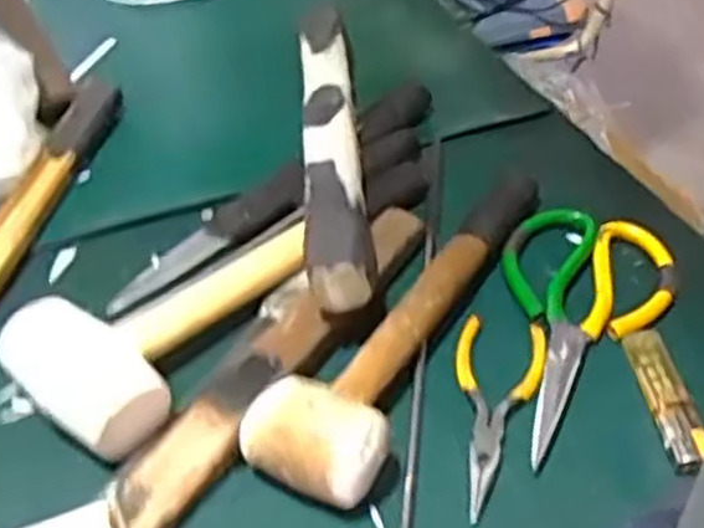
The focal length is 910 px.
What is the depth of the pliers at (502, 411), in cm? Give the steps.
Edge pixels: (534, 322), (472, 525)
Real span parallel to the image plane ≈ 10.8 cm
Span in the image = √((534 − 472)² + (525 − 322)²) = 212 px
Distance from the camera = focal length × real span ÷ span in the image = 910 × 10.8 ÷ 212 = 46.4 cm
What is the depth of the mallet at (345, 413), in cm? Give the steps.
Edge pixels: (524, 176), (332, 507)
Real span parallel to the image plane ≈ 20.9 cm
Span in the image = √((524 − 332)² + (507 − 176)²) = 383 px
Distance from the camera = focal length × real span ÷ span in the image = 910 × 20.9 ÷ 383 = 49.7 cm
